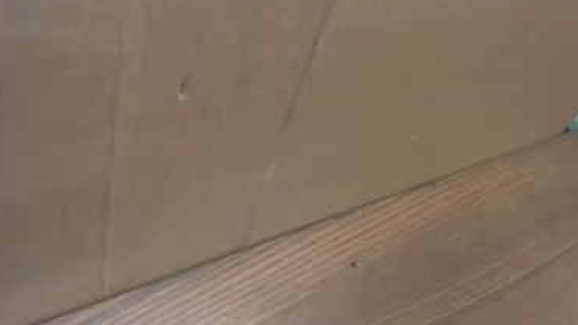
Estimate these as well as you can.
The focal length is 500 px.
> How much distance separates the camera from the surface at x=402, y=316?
about 53.0cm
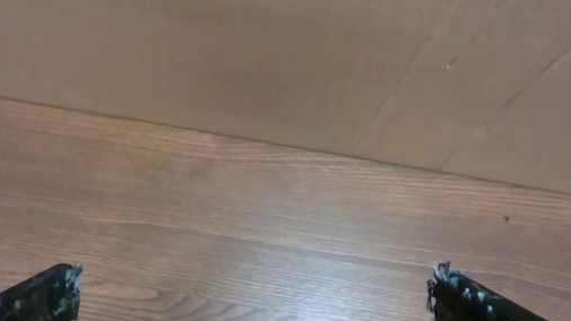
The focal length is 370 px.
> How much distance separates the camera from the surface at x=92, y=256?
about 49.1cm
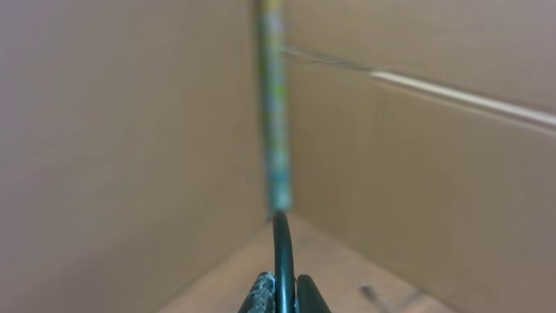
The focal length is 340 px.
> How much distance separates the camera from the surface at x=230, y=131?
about 65.5cm
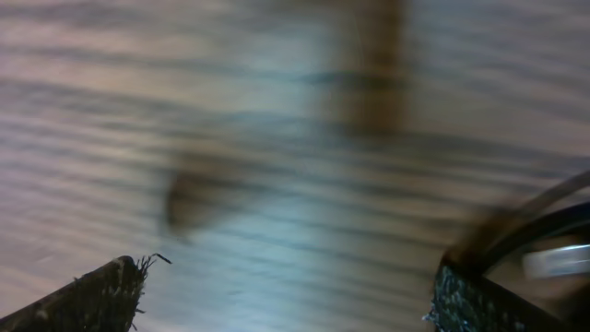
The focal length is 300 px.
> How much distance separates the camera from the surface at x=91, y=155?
about 10.2cm
